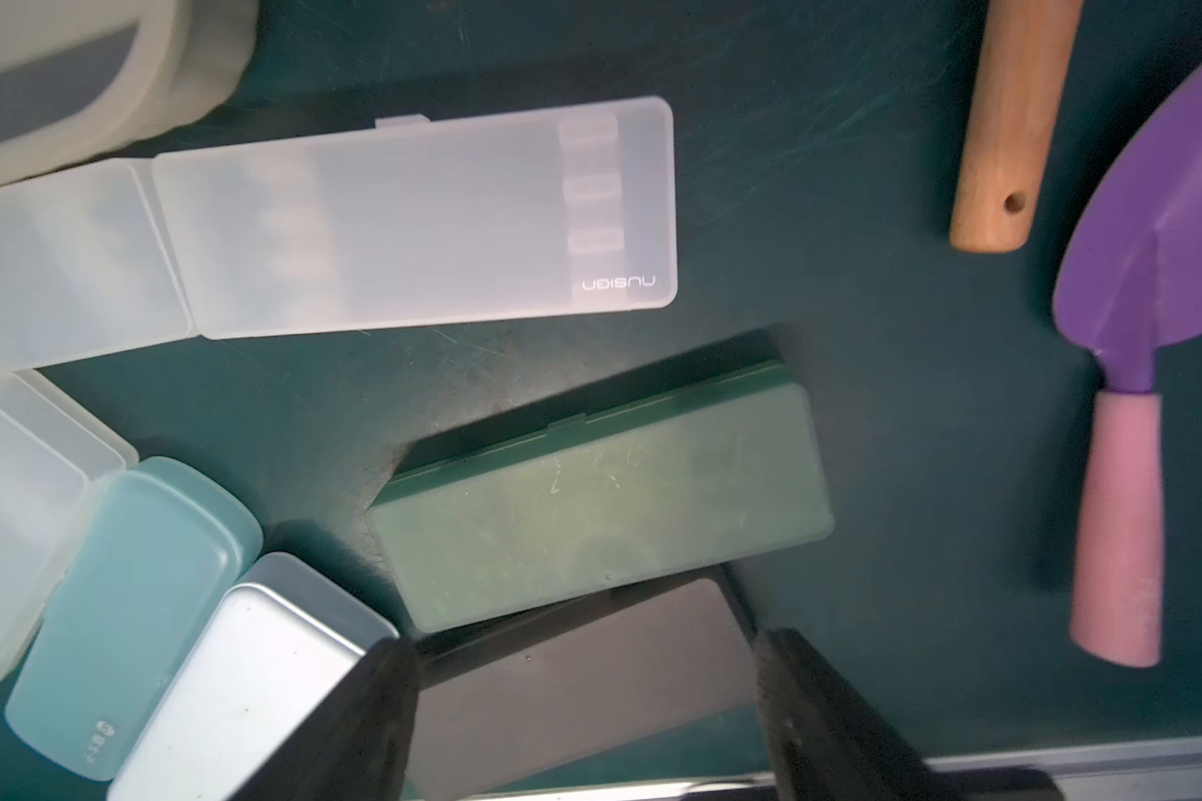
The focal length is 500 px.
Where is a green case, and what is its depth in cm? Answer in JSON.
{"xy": [683, 480], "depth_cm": 20.7}
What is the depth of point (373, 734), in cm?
8.5
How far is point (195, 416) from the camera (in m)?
0.244
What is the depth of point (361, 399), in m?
0.235
